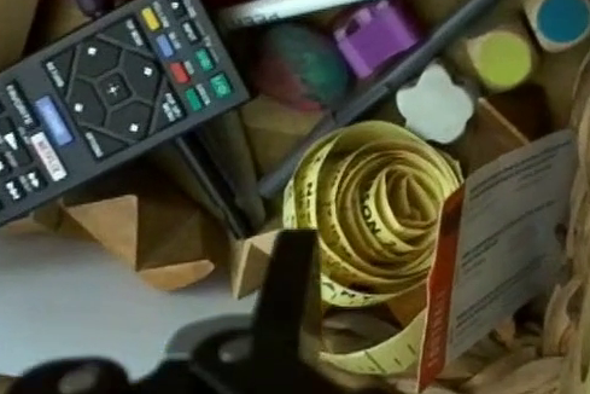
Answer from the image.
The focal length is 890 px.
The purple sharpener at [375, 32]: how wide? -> 0.026 m
